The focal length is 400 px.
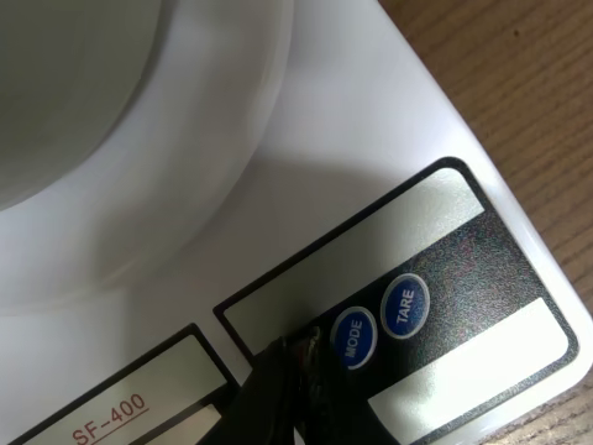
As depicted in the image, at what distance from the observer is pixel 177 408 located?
0.329 feet

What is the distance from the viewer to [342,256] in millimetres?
93

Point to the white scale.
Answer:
[399,136]

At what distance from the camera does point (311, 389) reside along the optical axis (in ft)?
0.263

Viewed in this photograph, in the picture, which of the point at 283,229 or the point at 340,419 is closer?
the point at 340,419

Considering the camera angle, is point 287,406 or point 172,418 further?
point 172,418

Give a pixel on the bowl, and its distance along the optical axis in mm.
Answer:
(89, 147), 82 mm

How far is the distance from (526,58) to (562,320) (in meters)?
0.069

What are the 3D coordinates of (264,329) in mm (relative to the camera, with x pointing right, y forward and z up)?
(-8, 97, -26)

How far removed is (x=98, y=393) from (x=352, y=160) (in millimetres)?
86

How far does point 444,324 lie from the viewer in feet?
0.304

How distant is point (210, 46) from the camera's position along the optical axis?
83mm

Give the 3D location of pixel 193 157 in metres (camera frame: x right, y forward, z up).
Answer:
(-0.022, 0.086, 0.014)

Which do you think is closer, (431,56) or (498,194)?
(498,194)

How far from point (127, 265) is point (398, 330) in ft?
0.208

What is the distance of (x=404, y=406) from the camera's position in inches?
3.75

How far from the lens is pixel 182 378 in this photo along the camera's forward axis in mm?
99

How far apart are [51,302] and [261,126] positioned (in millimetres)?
62

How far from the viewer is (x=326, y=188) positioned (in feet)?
0.306
